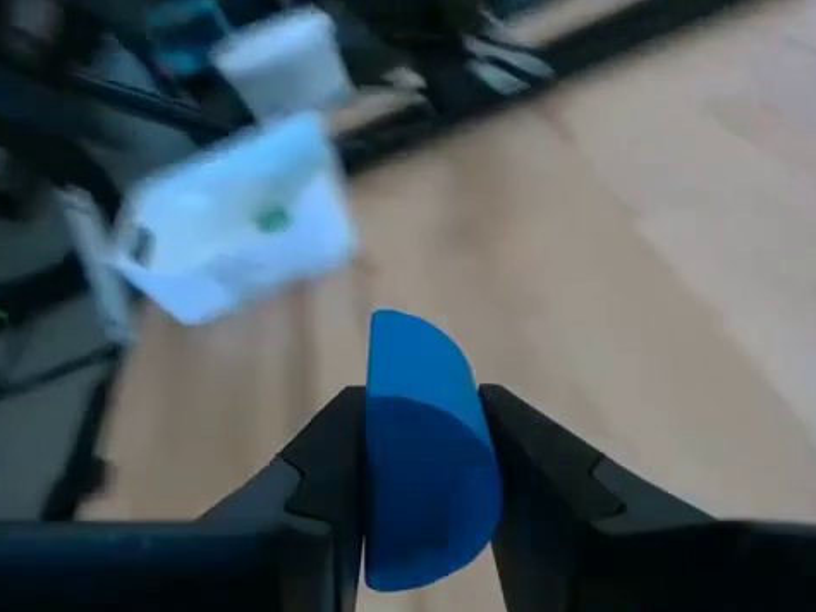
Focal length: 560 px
- Please work out how wide the blue block at pixel (421,440) is. I need it in cm. Number only.
= 1.8
- How far does the camera sit from the blue block at pixel (421,440) in cm? Number only.
= 7.7
- Looking at this picture, how long is the blue block at pixel (421,440) in cm? Number only.
= 4.3
